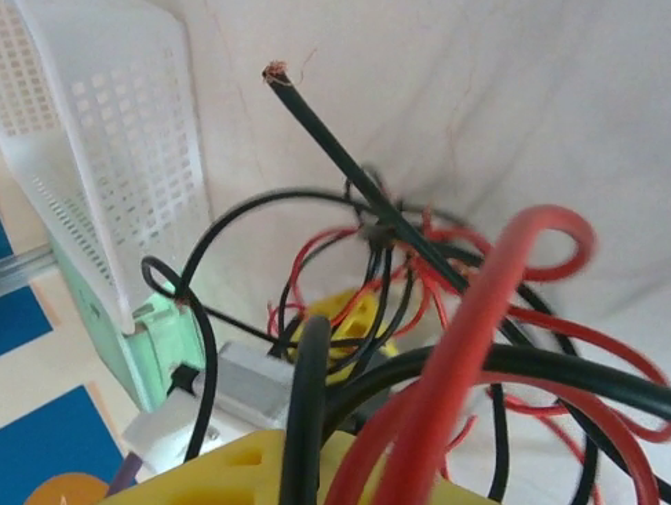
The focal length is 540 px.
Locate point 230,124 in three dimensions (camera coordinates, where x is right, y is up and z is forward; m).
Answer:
(-0.072, 0.087, 0.370)

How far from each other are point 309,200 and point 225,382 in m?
0.158

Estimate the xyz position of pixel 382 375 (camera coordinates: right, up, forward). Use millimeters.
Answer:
(7, -19, 84)

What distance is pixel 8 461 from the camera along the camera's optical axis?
2.472 ft

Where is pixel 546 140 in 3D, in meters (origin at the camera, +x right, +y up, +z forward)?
(0.074, 0.039, 0.196)

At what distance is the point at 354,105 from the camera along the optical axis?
0.265 meters

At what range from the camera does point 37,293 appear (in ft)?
2.929

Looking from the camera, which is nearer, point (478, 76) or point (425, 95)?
point (478, 76)

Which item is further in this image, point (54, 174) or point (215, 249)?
point (54, 174)

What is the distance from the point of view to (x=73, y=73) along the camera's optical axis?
0.951 ft

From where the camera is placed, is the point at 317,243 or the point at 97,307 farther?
the point at 97,307

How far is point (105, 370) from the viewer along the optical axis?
2.829 ft

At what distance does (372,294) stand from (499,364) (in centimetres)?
21.5

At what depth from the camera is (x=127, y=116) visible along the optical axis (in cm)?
33.8

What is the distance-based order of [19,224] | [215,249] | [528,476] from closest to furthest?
1. [528,476]
2. [215,249]
3. [19,224]

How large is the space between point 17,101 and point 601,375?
2.134 ft

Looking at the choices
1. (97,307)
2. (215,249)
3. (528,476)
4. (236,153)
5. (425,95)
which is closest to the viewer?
(425,95)

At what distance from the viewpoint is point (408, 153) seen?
250 mm

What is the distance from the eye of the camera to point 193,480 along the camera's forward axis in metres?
0.071

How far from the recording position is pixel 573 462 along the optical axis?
250 mm

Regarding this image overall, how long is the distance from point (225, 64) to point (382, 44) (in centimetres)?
14.2

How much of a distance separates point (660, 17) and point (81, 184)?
0.295m

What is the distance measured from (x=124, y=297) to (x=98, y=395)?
21.49 inches
